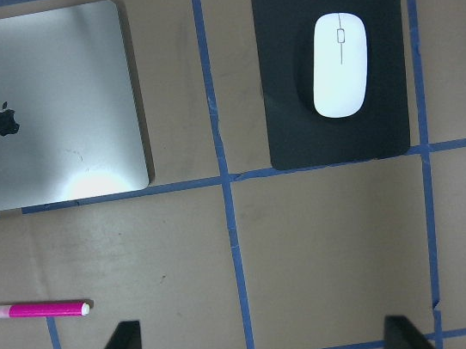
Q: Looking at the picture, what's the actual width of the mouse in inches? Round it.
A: Probably around 2 inches.
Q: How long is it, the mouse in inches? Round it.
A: Roughly 4 inches.
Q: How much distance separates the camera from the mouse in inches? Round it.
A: 17 inches or so.
